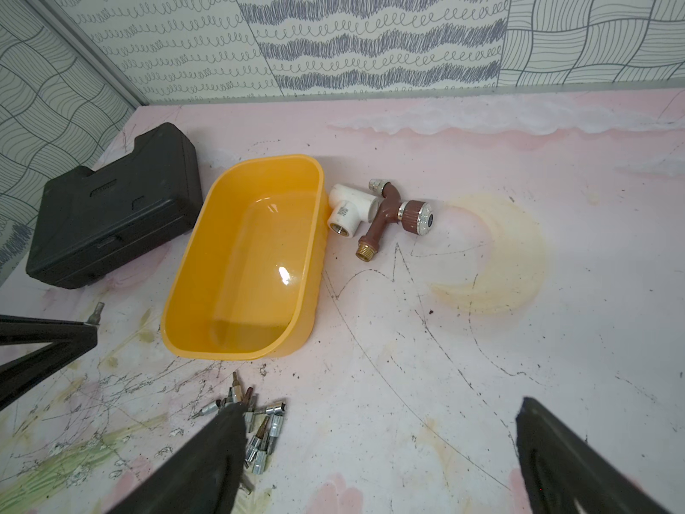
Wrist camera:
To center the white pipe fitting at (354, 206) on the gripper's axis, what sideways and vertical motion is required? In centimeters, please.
3.3cm left, then 2.9cm down
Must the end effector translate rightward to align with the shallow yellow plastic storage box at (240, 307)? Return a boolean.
false
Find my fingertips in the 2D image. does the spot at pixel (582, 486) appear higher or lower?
lower
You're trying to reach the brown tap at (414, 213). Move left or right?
right
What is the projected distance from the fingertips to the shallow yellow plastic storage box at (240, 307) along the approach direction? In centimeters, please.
23.7cm
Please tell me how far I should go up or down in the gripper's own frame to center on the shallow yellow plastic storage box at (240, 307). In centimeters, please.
13.9cm down
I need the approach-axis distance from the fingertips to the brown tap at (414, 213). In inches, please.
10.3in
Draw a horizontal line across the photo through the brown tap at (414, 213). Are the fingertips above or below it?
below
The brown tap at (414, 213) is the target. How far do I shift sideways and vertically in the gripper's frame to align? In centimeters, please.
4.1cm right, then 2.7cm down
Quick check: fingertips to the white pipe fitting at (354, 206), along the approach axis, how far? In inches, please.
11.4in
